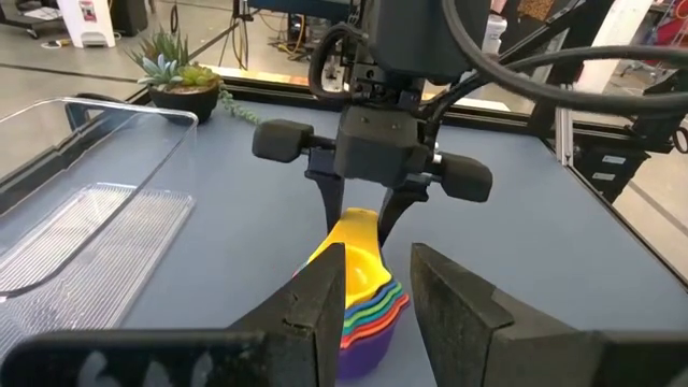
Work out how far left or right the purple cup is from the claw. Give it in cm. Count right as positive. Answer: -0.5
How far must you still advance to be level with the purple cup in cm? Answer: 9.3
In the eye-in-hand camera, how far vertically is the purple cup from the gripper's approach line in cm? Count up as positive. Answer: -13.9
